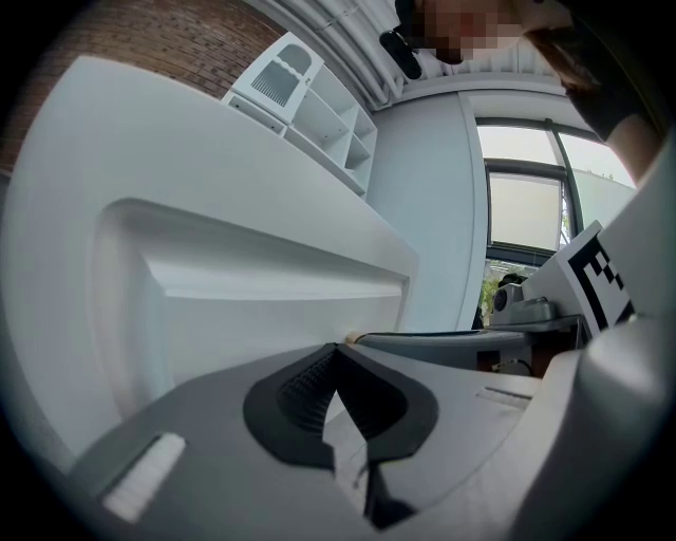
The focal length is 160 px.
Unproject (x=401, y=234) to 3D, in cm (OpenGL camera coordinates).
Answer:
(51.1, 27.3, -121.9)

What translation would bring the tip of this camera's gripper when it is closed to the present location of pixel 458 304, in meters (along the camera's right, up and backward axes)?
(0.824, -0.203, -0.825)

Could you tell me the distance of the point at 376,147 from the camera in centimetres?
146.2

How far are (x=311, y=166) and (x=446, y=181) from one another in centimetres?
145.1

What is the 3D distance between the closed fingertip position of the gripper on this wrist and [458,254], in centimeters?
121.8

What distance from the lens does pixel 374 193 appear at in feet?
4.59

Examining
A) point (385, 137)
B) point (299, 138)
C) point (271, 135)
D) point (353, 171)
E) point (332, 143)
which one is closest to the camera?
point (271, 135)

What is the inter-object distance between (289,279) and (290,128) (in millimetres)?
835

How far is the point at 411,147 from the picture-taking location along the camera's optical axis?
1.24 m

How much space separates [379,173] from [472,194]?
2.783ft

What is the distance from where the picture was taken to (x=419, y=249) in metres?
1.13

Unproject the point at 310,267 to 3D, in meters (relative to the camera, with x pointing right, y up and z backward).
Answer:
(-0.020, 0.000, -0.114)

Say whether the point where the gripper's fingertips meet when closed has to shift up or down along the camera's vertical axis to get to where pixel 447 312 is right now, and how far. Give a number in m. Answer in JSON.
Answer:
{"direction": "down", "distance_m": 0.259}

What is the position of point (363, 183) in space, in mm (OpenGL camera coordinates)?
(193, 642, -1119)

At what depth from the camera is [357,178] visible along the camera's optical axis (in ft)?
3.75

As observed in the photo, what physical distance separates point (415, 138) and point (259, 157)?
72.70 inches

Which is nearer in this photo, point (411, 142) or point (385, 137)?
point (411, 142)

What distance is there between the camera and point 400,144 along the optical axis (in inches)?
51.25

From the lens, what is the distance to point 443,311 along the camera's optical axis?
99.0cm

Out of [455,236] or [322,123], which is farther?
[455,236]

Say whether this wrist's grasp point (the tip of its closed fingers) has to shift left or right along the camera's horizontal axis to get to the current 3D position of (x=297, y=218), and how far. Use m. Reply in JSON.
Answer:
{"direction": "left", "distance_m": 0.033}

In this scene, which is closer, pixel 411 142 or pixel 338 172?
pixel 338 172

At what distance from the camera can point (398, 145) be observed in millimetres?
1312

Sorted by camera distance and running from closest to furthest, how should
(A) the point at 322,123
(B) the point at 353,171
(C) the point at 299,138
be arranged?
(C) the point at 299,138, (A) the point at 322,123, (B) the point at 353,171

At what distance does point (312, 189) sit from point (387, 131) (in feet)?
6.74

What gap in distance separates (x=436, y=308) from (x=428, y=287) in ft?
0.52

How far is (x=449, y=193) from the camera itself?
1033mm
